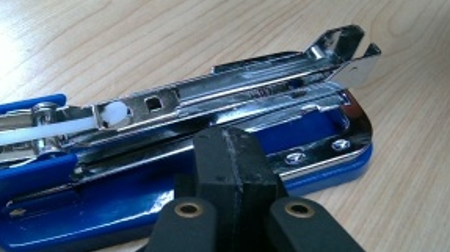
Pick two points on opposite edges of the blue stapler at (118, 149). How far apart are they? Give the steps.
Physical size ~ 4.3 cm
Edge pixels: (108, 100), (138, 236)
Size in the image = sqrt((138 - 108)**2 + (236 - 100)**2) = 139 px
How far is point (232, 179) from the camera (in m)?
0.07
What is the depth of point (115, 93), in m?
0.15
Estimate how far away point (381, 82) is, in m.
0.16
